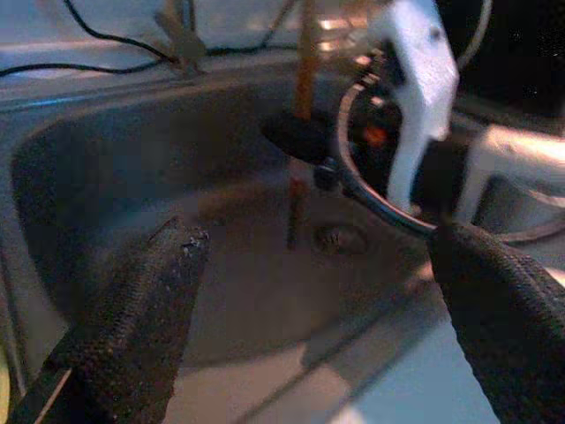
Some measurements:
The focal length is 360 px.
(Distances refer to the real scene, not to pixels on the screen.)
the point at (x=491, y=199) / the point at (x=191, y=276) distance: 6.2in
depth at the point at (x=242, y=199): 22.2in
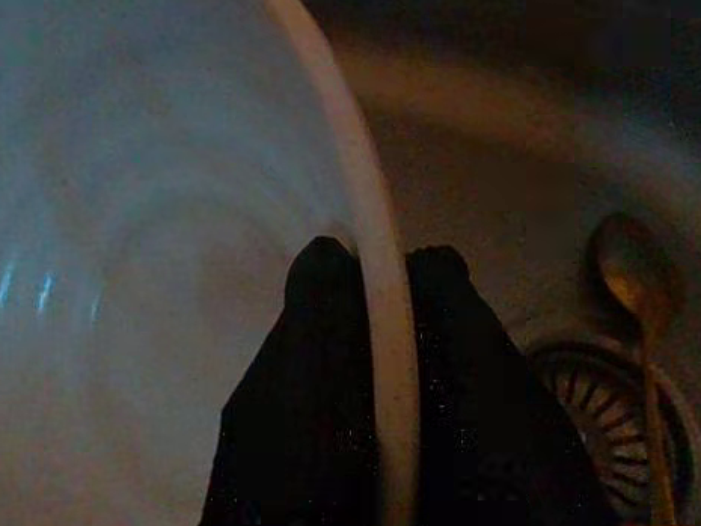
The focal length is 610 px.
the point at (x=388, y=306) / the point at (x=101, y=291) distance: 4.0in
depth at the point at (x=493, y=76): 11.4in
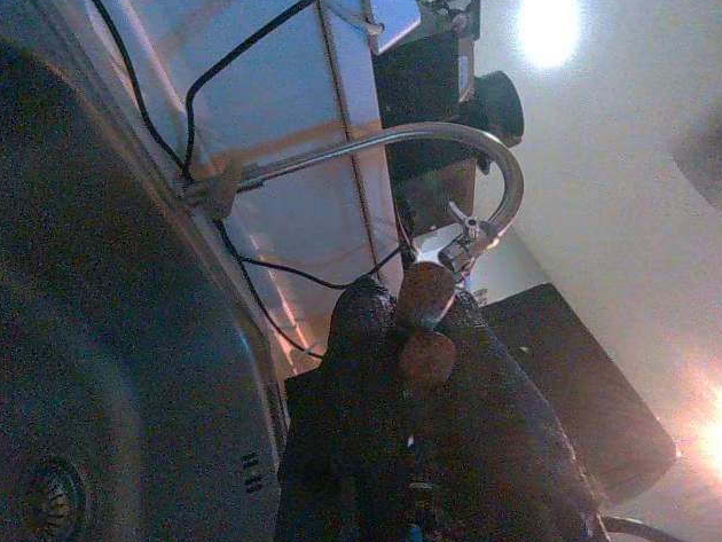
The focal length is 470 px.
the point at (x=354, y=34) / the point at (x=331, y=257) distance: 14.1in
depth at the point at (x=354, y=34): 18.2in
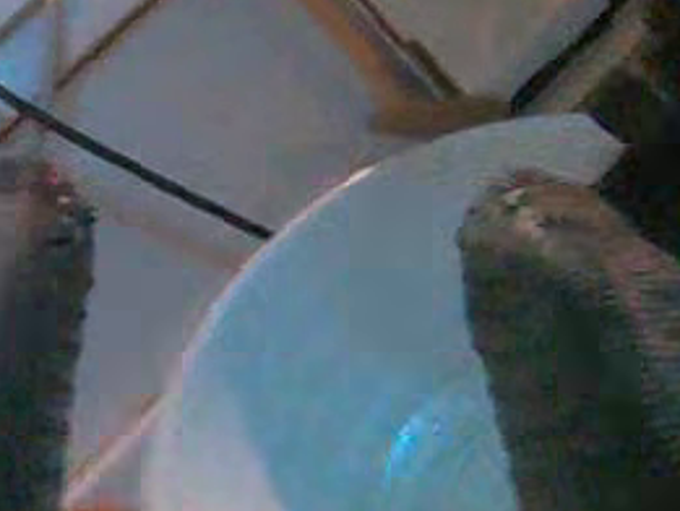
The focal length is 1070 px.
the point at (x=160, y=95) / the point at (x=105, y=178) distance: 2.2in
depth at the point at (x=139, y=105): 22.6in
